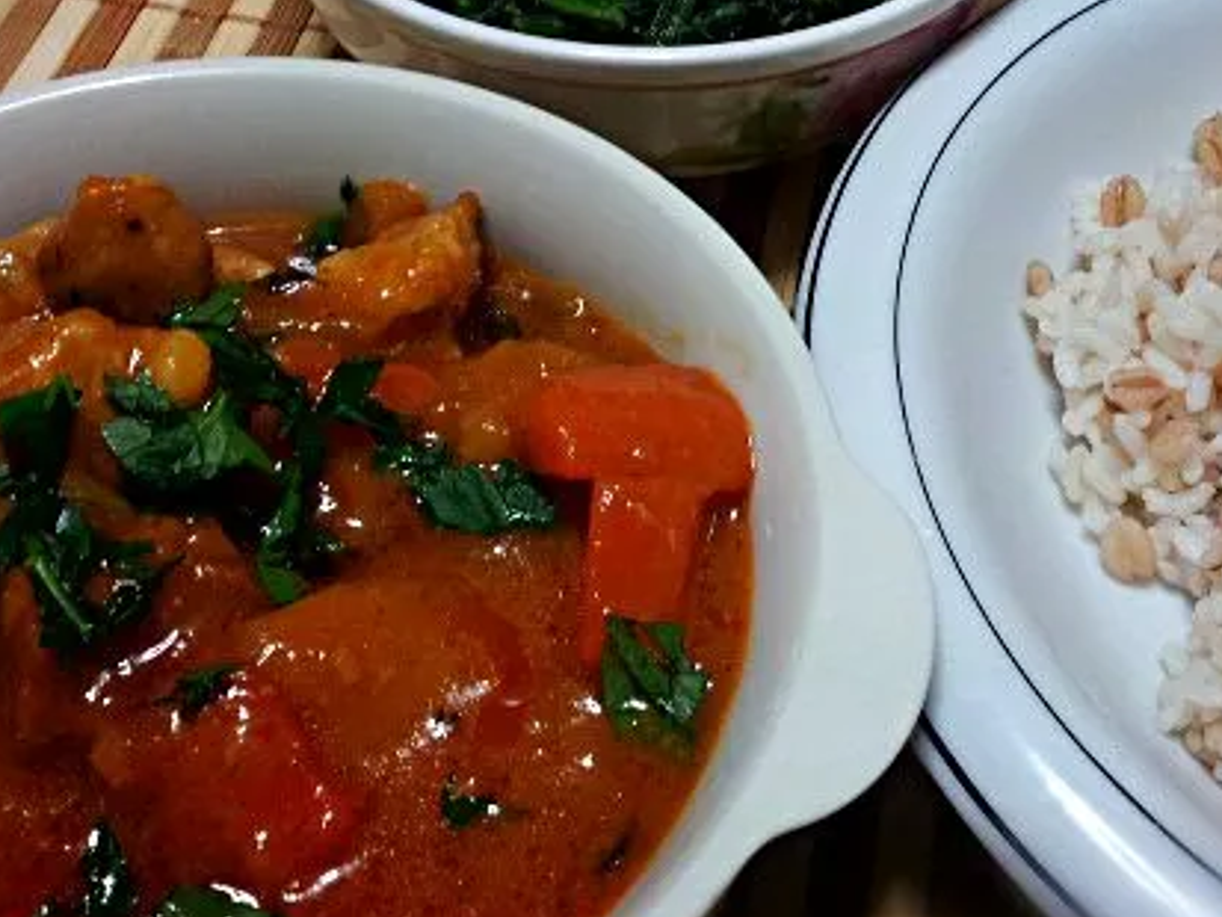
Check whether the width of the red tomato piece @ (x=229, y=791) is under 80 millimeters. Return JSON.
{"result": true}
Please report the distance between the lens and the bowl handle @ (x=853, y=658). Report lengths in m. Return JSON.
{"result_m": 0.285}
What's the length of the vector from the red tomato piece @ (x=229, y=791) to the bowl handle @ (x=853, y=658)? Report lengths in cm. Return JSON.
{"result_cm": 7.9}
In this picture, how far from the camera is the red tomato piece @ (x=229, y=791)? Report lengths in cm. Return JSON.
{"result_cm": 28.8}
